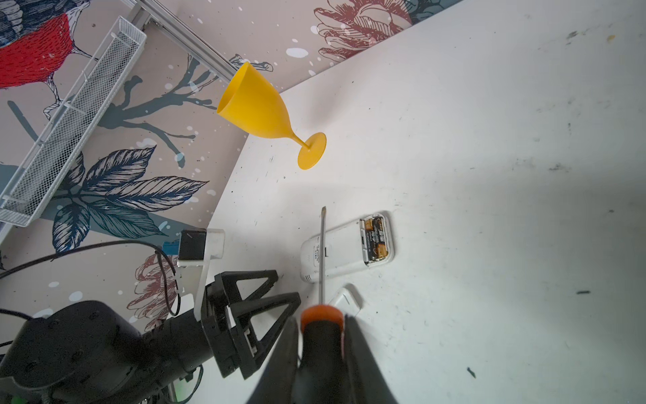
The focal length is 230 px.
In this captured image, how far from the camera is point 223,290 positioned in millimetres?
280

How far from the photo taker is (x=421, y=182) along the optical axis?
251mm

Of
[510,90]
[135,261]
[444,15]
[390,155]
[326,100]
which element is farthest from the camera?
[135,261]

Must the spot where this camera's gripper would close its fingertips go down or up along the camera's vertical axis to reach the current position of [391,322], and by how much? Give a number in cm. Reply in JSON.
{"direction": "down", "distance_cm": 6.0}

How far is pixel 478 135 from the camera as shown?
226 mm

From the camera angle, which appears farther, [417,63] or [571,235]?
[417,63]

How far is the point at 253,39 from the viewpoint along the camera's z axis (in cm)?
58.7

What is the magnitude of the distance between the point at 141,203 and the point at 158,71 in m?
0.34

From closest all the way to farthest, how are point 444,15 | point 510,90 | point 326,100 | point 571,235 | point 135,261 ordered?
point 571,235
point 510,90
point 444,15
point 326,100
point 135,261

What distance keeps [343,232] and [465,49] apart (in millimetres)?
257

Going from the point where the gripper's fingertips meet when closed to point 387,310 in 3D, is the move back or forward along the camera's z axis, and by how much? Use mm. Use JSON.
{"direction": "forward", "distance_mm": 130}

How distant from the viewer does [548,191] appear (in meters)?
0.17

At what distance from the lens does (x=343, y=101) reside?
422 millimetres

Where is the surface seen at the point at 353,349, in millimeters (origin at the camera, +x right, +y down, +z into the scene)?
(10, 43, 69)

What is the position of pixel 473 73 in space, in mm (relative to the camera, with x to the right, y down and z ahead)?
(171, -132, 256)

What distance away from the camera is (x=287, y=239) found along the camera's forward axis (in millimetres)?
379

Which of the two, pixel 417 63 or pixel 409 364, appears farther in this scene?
pixel 417 63

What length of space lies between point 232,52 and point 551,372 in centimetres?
82.1

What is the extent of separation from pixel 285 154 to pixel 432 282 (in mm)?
383

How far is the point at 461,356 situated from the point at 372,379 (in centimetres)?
16.4

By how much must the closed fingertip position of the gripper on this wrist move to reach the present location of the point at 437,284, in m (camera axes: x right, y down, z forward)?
(0.104, 0.022, 0.108)

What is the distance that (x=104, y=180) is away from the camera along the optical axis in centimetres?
57.6

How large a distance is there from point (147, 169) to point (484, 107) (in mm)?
762

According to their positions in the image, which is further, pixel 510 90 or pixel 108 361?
pixel 510 90

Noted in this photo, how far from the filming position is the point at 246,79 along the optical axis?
30.3 cm

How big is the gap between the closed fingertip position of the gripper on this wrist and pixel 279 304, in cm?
18.3

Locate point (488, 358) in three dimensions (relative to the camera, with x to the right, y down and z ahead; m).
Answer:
(0.119, 0.107, 0.162)
